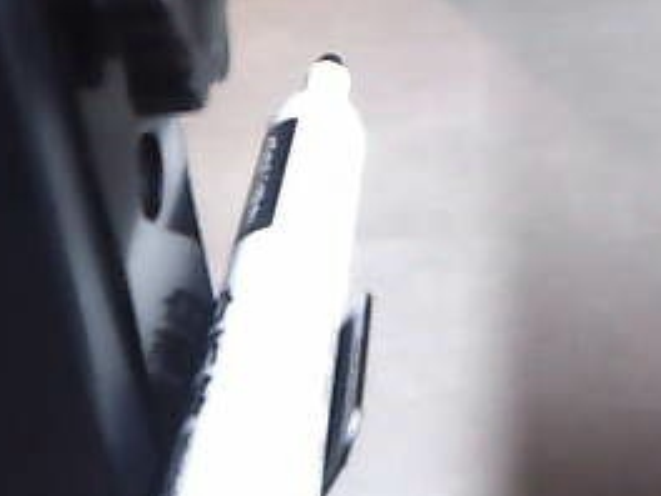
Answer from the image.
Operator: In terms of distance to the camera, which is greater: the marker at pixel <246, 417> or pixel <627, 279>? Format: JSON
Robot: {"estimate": "pixel <627, 279>"}
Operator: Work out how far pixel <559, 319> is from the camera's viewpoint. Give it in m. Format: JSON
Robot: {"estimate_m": 1.403}
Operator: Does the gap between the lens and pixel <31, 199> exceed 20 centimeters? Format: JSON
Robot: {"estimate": false}
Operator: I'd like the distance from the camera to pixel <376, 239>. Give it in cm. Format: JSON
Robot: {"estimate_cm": 156.4}
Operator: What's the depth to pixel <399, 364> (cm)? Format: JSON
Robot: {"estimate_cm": 137.0}
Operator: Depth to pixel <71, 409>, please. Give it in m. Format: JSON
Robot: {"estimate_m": 0.112}
